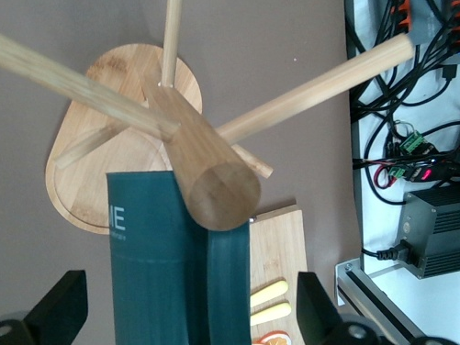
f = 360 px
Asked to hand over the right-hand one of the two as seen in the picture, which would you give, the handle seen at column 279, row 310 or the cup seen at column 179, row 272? the handle
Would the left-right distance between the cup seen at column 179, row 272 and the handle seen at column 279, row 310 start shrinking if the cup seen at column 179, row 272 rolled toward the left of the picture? no
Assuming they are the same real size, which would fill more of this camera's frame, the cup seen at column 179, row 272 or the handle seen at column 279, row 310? the cup
